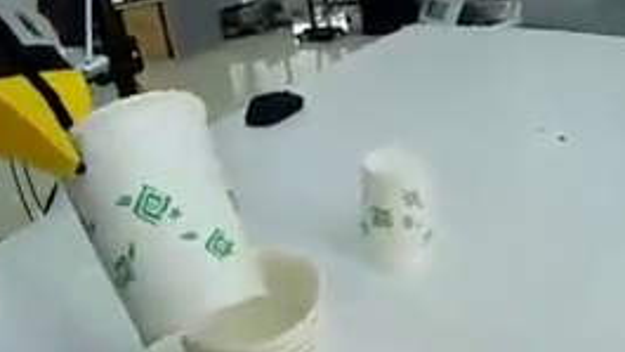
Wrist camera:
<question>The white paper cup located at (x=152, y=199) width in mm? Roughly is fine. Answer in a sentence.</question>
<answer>I'd say 55 millimetres.</answer>
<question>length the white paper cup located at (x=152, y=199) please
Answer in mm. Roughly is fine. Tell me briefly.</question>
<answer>Approximately 84 millimetres.</answer>
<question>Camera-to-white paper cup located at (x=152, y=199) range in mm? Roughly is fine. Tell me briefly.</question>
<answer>174 millimetres or so.</answer>
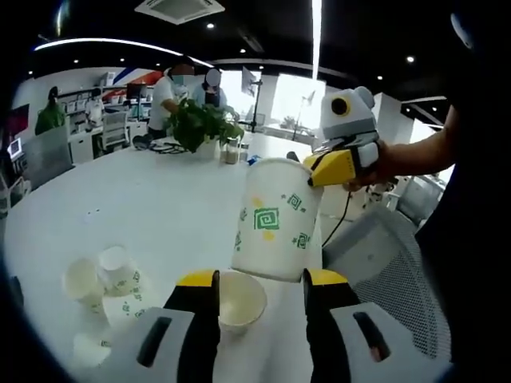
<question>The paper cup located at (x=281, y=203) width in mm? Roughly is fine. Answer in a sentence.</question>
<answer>I'd say 56 millimetres.</answer>
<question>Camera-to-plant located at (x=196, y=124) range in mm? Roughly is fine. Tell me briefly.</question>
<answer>638 millimetres or so.</answer>
